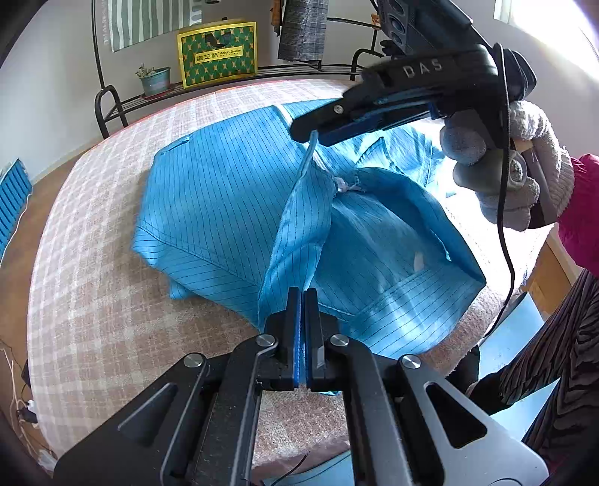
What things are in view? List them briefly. Blue striped garment, checked tablecloth, black grippers, gloved hand, potted plant, green and yellow box, black metal rack, hanging cloths
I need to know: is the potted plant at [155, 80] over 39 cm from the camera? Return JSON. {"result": true}
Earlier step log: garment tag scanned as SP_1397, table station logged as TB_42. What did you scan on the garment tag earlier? The garment tag was scanned as SP_1397.
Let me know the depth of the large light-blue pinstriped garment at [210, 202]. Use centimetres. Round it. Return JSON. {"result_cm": 19}
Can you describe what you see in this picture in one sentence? A blue striped garment lies on a checked cloth-covered table, with my gripper's jaws holding its near edge and a second black gripper, held by a gloved hand, reaching in from the right.
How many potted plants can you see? One
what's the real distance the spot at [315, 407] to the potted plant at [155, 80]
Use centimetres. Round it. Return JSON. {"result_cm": 116}
